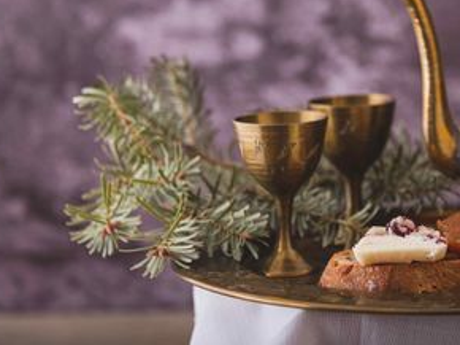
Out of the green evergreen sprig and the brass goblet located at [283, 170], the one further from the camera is the green evergreen sprig.
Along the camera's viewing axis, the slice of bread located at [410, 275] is 92cm out.
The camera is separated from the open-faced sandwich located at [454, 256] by 93cm.
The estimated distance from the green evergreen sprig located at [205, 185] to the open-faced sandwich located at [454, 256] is 26cm.
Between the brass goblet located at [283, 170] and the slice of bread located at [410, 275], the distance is 11cm.
